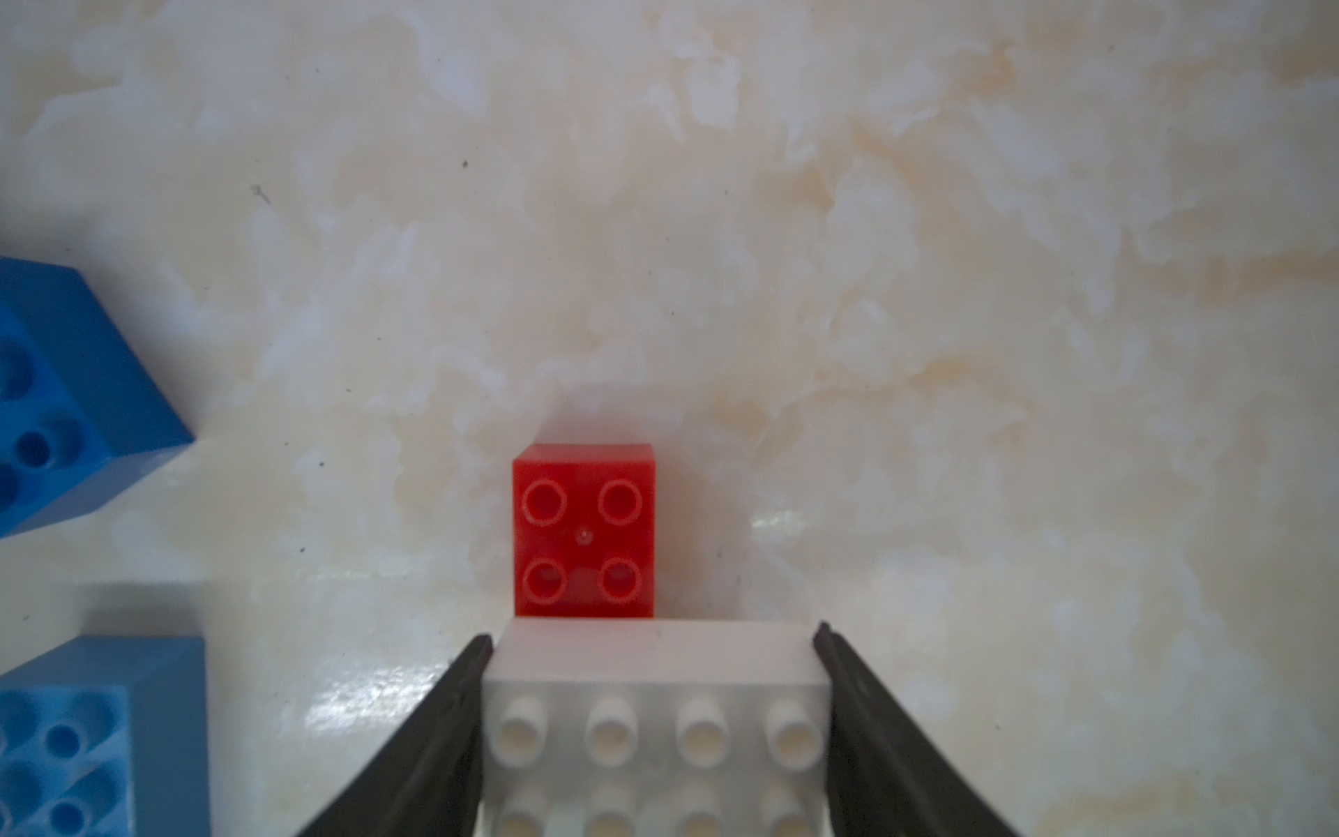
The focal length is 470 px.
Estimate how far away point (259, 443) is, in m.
0.119
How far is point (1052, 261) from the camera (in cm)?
12.7
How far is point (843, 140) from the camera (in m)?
0.122
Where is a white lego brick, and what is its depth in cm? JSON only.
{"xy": [657, 725], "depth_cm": 7.4}
